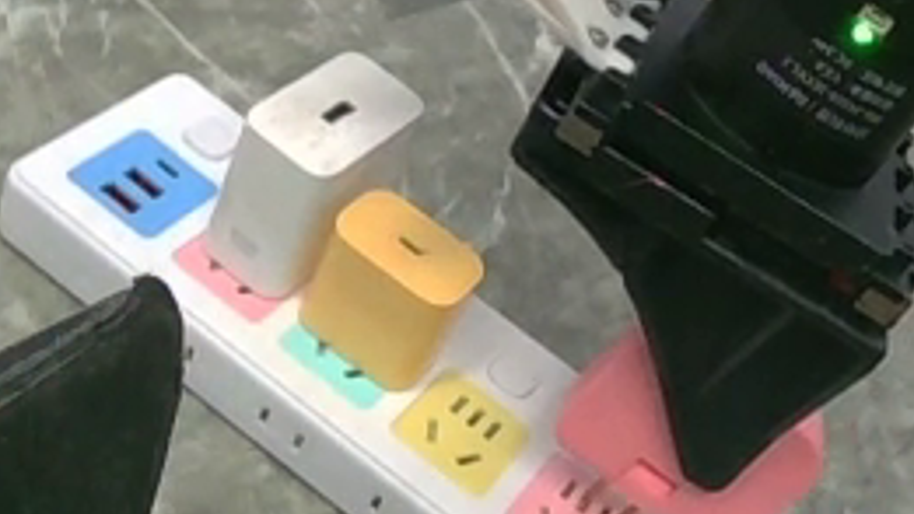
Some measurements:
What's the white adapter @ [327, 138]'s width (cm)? Approximately 3.8 centimeters.
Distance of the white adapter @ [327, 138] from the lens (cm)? 39.5 centimeters or so.
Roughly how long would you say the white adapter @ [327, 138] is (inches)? Probably 3.0 inches.
